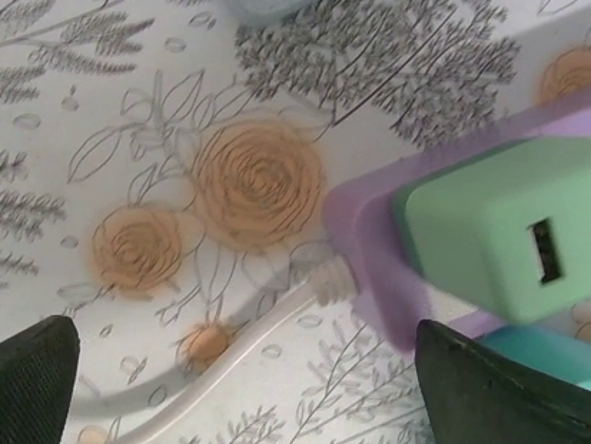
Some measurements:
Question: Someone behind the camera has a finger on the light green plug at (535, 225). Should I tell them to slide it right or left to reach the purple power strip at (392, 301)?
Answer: left

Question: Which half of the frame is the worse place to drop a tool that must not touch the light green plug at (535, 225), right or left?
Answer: right

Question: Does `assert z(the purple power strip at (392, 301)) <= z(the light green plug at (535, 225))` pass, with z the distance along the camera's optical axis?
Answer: no

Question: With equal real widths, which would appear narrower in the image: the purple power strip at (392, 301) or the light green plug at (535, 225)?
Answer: the purple power strip

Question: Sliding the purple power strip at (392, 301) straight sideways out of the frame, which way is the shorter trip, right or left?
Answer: right

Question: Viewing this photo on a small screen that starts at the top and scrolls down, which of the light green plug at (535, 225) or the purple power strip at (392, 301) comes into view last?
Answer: the purple power strip

